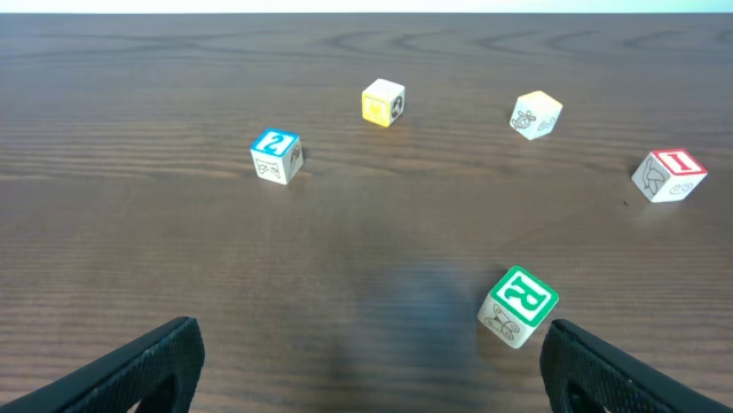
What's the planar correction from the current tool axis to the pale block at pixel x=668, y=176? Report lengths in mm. 226 mm to the right / 29 mm down.
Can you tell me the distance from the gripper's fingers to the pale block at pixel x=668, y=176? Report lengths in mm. Approximately 297 mm.
